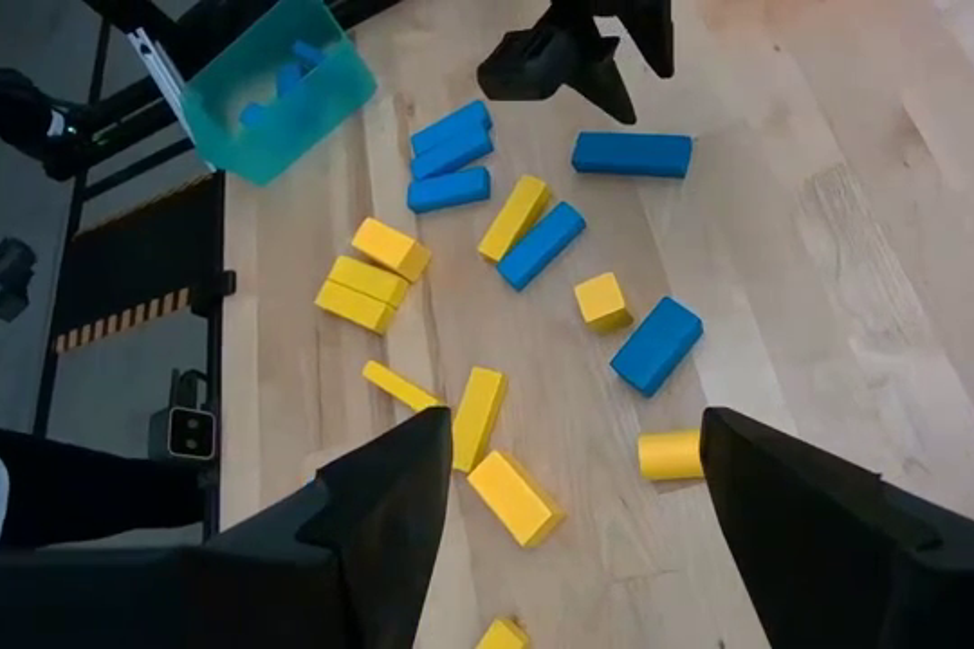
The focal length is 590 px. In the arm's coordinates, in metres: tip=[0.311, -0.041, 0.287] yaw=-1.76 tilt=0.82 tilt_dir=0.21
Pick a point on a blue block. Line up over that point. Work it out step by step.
Blue block: at (668, 332)
Where the gripper would land: (728, 519)
Gap right in the image ≈ -0.021 m
Gap up in the image ≈ 0.115 m
Image right, in the arm's axes = (cos(yaw), sin(yaw)) = (cos(-1.76), sin(-1.76)) = (-0.188, -0.982)
Image up, in the arm's axes = (-sin(yaw), cos(yaw)) = (0.982, -0.188)
Move = gap right * image right + gap up * image up = -0.021 * (-0.188, -0.982) + 0.115 * (0.982, -0.188) = (0.117, -0.001) m
Target = tip + move = (0.311, -0.041) + (0.117, -0.001) = (0.428, -0.042) m
Length of the move = sqrt(0.117^2 + (-0.001)^2) = 0.117 m
Lined up to begin with (within 0.02 m)? 0.117 >= 0.02, so no
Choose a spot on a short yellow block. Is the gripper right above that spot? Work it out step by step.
Short yellow block: at (379, 242)
Where the gripper would land: (728, 519)
Gap right in the image ≈ -0.251 m
Gap up in the image ≈ 0.227 m
Image right, in the arm's axes = (cos(yaw), sin(yaw)) = (cos(-1.76), sin(-1.76)) = (-0.188, -0.982)
Image up, in the arm's axes = (-sin(yaw), cos(yaw)) = (0.982, -0.188)
Move = gap right * image right + gap up * image up = -0.251 * (-0.188, -0.982) + 0.227 * (0.982, -0.188) = (0.270, 0.204) m
Target = tip + move = (0.311, -0.041) + (0.270, 0.204) = (0.581, 0.163) m
Length of the move = sqrt(0.270^2 + 0.204^2) = 0.338 m
Lined up (within 0.02 m)? 0.338 >= 0.02, so no
